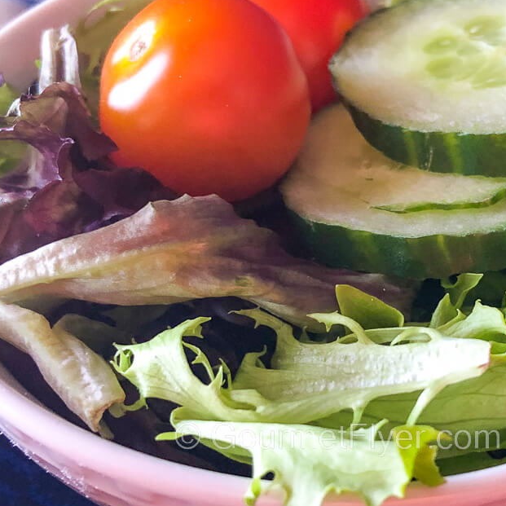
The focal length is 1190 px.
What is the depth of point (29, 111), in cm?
15.6
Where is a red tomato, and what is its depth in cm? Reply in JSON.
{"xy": [205, 94], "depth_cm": 15.7}
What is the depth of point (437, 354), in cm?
13.2
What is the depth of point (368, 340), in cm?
13.9
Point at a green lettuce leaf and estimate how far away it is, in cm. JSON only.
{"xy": [301, 372], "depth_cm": 13.8}
